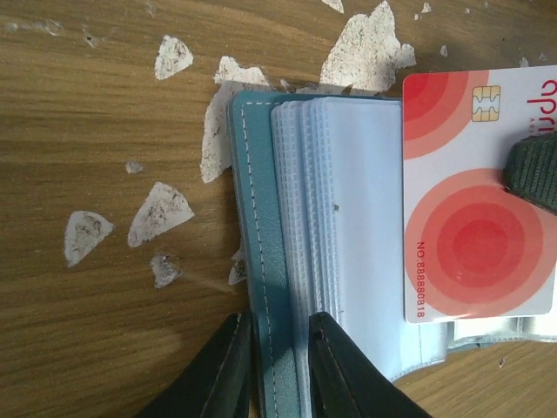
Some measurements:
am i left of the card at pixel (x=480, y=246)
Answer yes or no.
yes
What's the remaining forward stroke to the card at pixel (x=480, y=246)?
1.1 in
